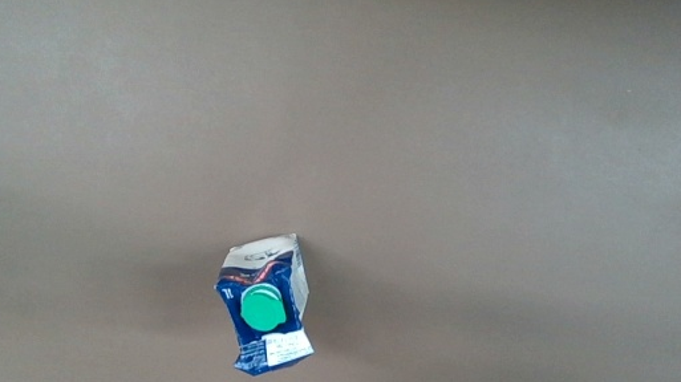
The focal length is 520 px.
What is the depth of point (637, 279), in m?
0.562
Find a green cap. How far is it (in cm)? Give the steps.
Pixel: (263, 309)
Edges: (263, 284), (263, 330)
Span in pixels = 330 - 284 = 46 px
True span ~ 3.4 cm
Distance = focal length * true span / span in pixels = 520 * 3.4 / 46 = 38.4 cm
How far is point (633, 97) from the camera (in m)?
0.529
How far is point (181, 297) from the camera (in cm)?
58.1
